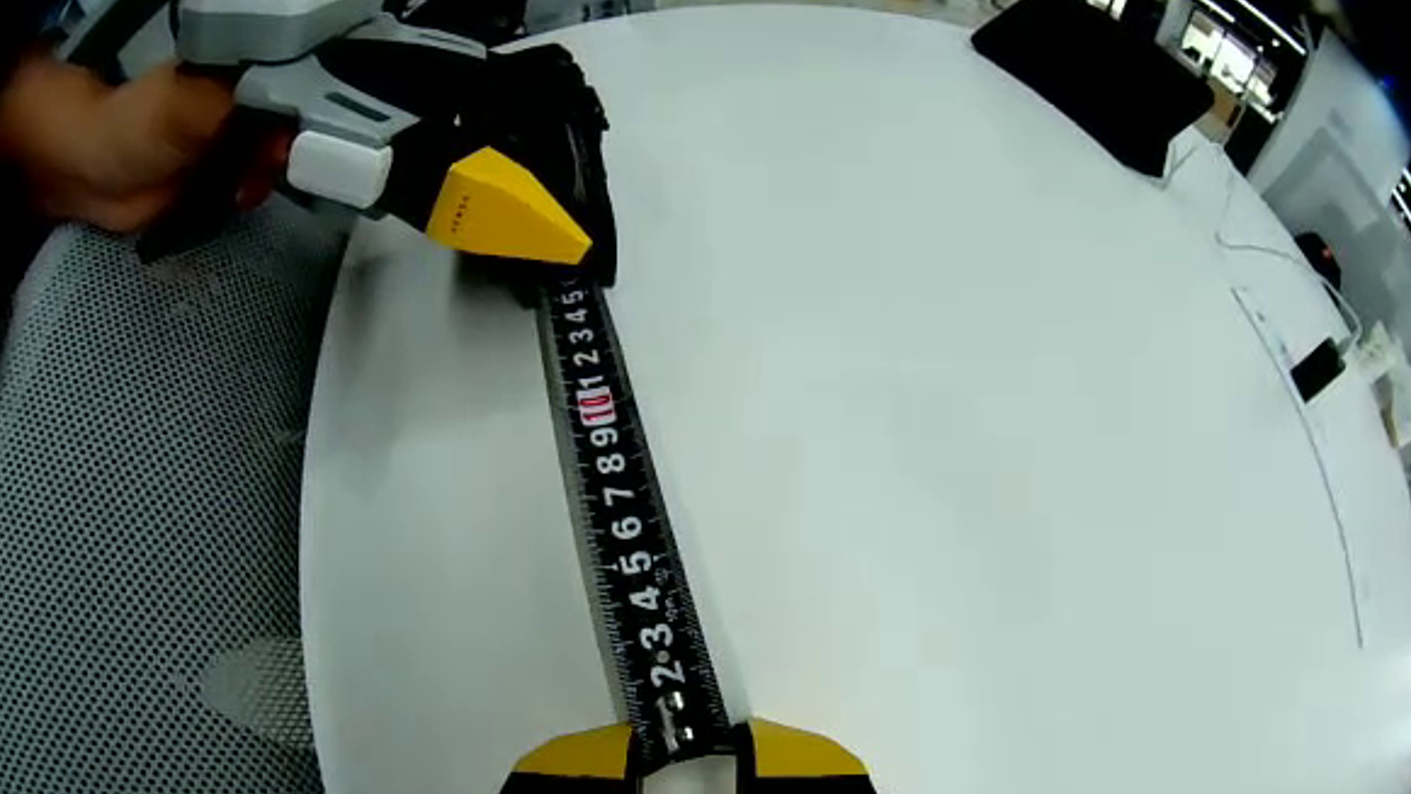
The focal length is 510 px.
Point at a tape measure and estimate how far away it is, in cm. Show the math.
Pixel: (639, 593)
Edges: (578, 536), (664, 511)
Apparent span = sqrt((664 - 578)**2 + (536 - 511)**2) = 90 px
Actual span ~ 2.3 cm
Distance from the camera = focal length * actual span / apparent span = 510 * 2.3 / 90 = 13.0 cm
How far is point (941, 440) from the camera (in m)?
0.159
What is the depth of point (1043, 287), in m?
0.189
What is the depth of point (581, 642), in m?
0.137
